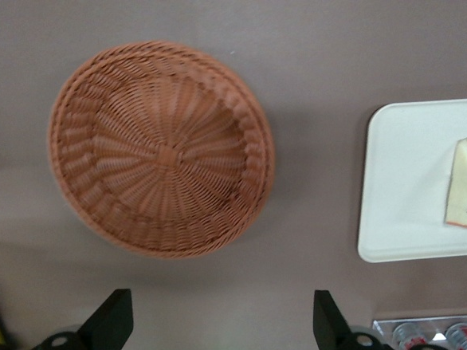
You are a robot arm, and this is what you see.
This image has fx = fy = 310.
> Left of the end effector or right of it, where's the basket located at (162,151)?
Left
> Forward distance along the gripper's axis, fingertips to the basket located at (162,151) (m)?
0.294 m
